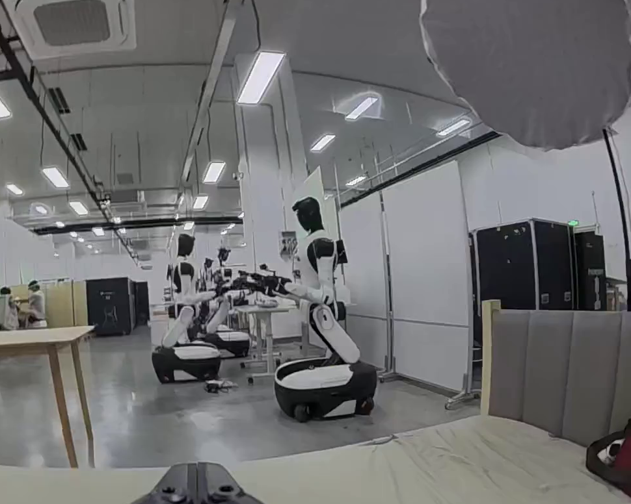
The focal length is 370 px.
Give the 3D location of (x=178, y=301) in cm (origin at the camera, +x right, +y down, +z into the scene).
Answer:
(-136.1, 48.5, 349.9)

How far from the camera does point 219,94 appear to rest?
668.5 cm

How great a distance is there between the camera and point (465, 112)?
27.514ft

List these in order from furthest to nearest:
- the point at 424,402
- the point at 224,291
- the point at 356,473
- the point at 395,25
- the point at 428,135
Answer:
the point at 428,135, the point at 395,25, the point at 224,291, the point at 424,402, the point at 356,473

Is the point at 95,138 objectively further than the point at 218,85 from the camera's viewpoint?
Yes

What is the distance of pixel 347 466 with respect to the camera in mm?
840

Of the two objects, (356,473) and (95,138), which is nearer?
(356,473)

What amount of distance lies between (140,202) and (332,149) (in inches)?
190.18

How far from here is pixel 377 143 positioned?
9.25m

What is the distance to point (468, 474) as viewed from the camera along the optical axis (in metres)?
0.75

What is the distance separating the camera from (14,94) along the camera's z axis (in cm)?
479.1

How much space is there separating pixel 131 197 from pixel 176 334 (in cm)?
565.0

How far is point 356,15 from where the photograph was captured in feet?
17.56

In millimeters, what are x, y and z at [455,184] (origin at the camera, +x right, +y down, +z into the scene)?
(1092, -527, 2766)

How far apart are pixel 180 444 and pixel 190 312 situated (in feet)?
5.84

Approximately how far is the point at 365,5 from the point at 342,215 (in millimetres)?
3578

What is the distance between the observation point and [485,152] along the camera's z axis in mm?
7280

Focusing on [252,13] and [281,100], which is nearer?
[252,13]

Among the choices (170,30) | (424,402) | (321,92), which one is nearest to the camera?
(424,402)

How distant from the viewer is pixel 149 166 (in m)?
8.84

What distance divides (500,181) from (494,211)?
1.975 ft

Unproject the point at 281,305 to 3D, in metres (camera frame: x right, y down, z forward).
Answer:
(-0.324, 0.526, 3.625)

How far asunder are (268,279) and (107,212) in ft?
21.74
